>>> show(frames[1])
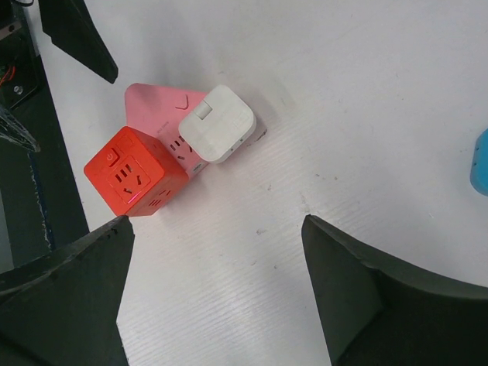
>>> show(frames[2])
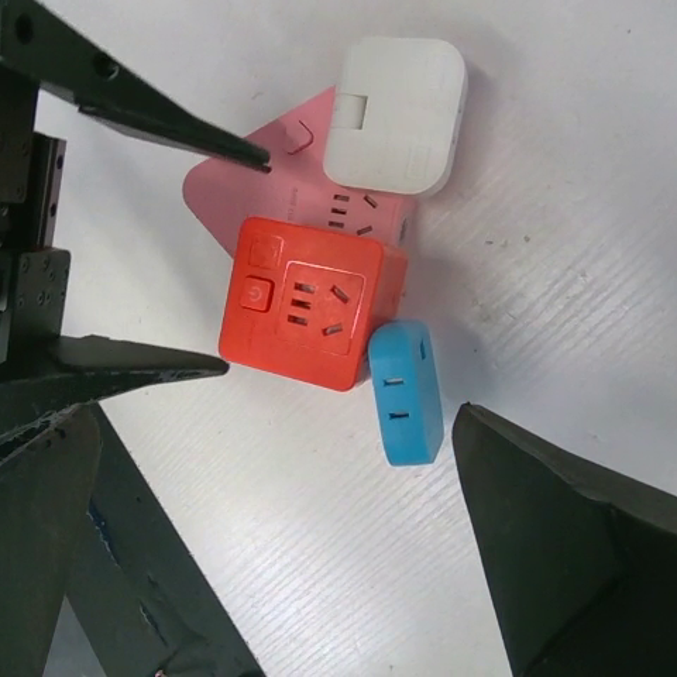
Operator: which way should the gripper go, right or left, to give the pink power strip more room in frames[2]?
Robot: Right.
